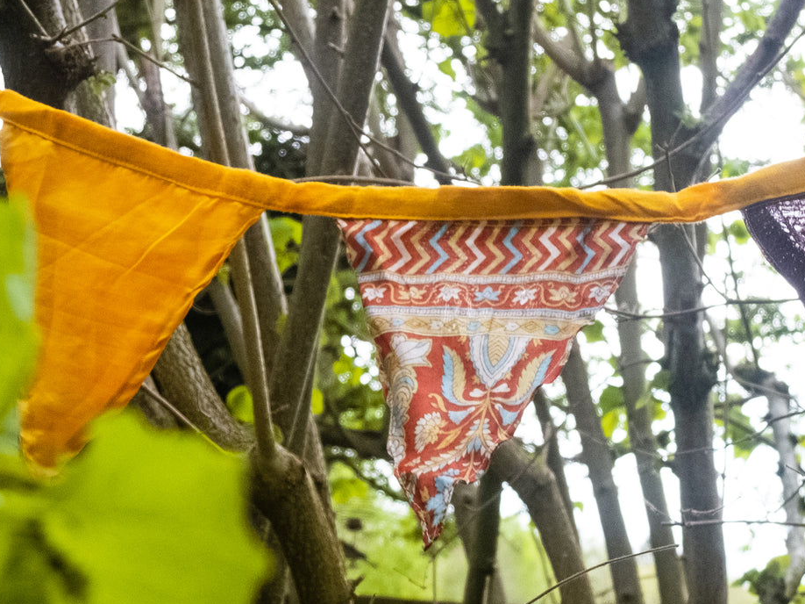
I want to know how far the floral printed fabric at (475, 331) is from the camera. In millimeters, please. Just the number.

859

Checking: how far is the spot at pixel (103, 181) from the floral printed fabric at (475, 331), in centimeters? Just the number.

25.4

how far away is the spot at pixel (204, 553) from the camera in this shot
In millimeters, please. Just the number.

321

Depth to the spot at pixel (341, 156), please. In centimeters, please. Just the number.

103.1

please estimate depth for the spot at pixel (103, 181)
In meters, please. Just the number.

0.826

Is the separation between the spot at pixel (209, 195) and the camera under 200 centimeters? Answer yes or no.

Yes.

